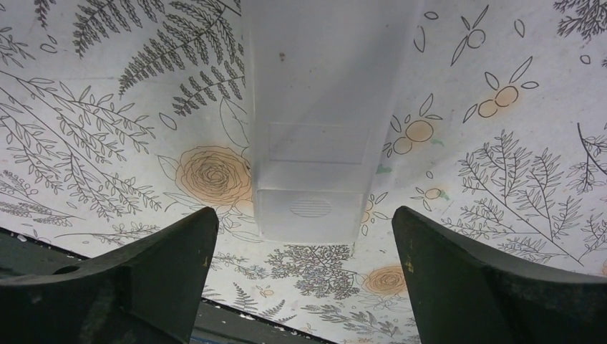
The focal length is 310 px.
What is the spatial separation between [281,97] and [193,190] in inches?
3.17

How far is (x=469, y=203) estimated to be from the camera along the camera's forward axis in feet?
0.560

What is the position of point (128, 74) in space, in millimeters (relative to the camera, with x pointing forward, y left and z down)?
(118, 68, -39)

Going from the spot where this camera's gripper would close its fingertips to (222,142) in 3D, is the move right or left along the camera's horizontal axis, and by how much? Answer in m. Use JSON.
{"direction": "left", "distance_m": 0.037}

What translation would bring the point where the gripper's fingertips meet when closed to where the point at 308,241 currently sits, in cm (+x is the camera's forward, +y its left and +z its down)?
(1.0, -0.2, 1.5)

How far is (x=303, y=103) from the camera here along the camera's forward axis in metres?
0.108

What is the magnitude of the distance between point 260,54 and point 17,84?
102 millimetres

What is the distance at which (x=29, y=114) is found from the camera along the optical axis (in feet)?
0.422

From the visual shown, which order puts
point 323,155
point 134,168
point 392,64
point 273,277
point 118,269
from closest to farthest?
point 118,269
point 392,64
point 323,155
point 134,168
point 273,277

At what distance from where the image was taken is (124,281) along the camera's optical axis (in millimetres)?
76

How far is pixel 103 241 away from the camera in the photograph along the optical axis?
18.6 cm

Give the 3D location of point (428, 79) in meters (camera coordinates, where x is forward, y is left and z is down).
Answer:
(0.122, -0.048, -0.038)

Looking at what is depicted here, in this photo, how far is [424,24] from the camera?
0.108m

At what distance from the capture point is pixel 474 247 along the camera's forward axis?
0.093 meters

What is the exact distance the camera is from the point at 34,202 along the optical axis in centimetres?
16.3

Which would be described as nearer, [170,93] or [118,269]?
[118,269]

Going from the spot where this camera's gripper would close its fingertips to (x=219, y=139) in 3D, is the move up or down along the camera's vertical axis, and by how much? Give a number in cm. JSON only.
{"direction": "up", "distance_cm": 3.5}

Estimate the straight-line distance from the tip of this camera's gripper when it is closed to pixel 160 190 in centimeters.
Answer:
7.6

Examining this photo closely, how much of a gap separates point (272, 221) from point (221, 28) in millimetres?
86

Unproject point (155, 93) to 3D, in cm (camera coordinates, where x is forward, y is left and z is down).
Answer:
(12.4, 6.1, -3.3)

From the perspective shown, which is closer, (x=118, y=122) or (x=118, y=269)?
(x=118, y=269)

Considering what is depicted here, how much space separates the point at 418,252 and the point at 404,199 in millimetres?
54

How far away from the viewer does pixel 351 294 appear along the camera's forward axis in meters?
0.237

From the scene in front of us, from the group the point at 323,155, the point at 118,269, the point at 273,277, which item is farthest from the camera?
the point at 273,277

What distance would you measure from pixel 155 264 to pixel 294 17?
83 mm

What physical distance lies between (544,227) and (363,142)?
0.147 m
